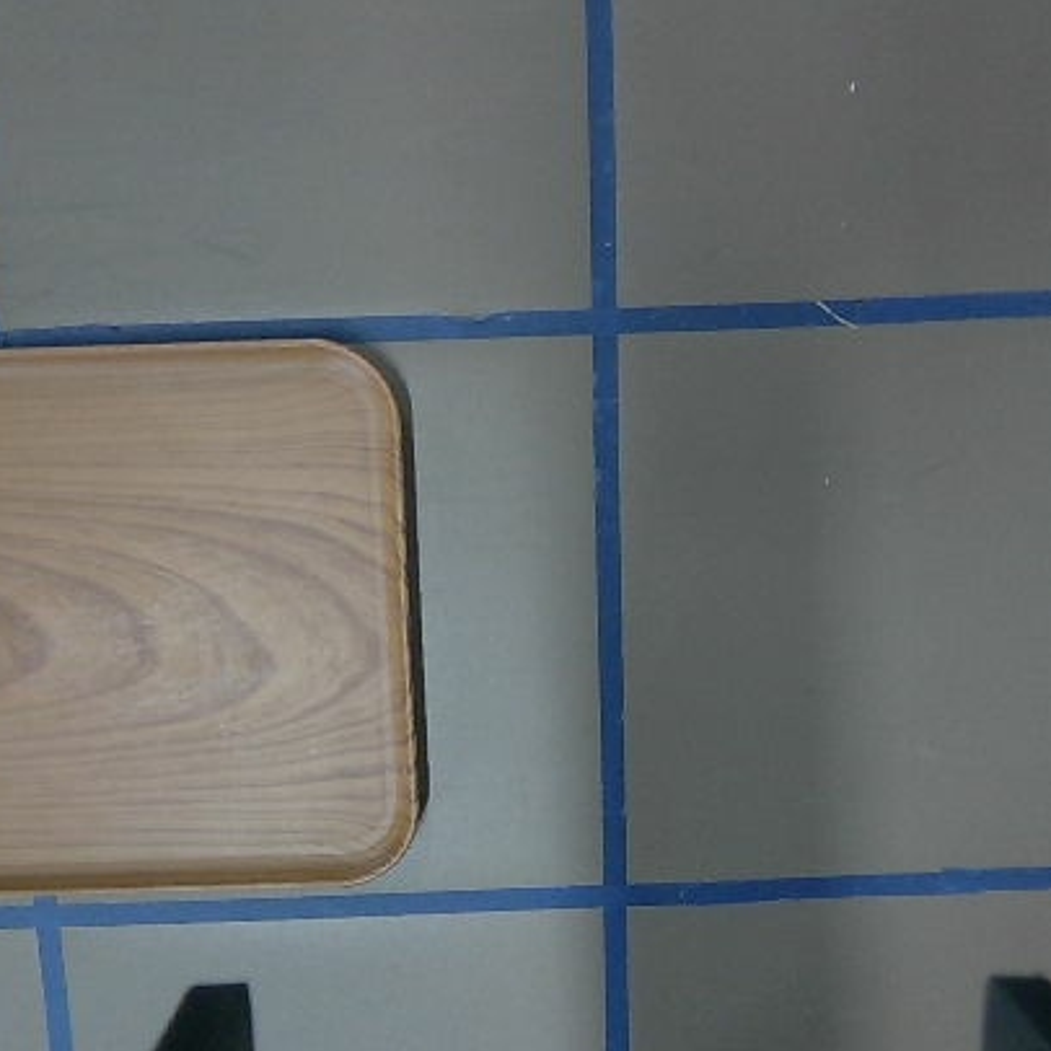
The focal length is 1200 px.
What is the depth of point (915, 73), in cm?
45.6
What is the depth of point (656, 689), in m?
0.497
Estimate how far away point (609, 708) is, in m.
0.499
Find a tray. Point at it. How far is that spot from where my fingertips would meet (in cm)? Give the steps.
Where the fingertips would meet: at (610, 1009), depth ≈ 16.0 cm
Tray: at (47, 619), depth ≈ 48.9 cm
Ahead = object depth - fingertip depth = 48.9 - 16.0 = 32.9 cm
Right of the fingertips ≈ -20.3 cm
Down from the fingertips ≈ -4.1 cm
Straight-line distance = sqrt(ahead^2 + right^2 + down^2) = sqrt(32.9^2 + (-20.3)^2 + (-4.1)^2) = 38.9 cm
